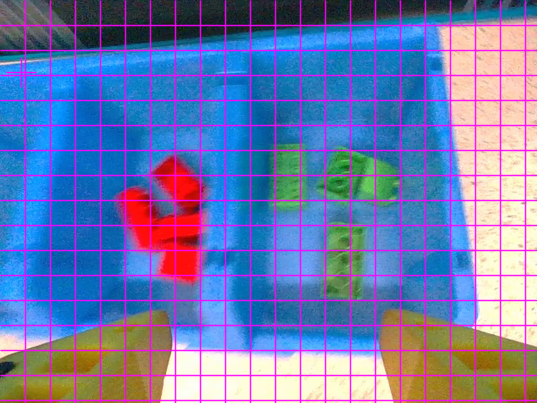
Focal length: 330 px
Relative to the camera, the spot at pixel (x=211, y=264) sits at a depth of 21.2 cm.
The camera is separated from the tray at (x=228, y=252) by 21.3 cm.
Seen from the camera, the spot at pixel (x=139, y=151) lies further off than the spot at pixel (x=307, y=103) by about 6.0 cm.
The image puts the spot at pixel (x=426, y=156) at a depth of 22.9 cm.
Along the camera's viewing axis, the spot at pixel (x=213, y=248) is 21.5 cm out.
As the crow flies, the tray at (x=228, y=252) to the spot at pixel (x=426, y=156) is 15.3 cm.
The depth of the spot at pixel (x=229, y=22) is 40.9 cm.
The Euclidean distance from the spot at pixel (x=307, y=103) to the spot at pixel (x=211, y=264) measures 18.5 cm.
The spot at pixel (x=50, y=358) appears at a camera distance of 6.6 cm.
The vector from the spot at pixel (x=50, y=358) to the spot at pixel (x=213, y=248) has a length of 14.9 cm.
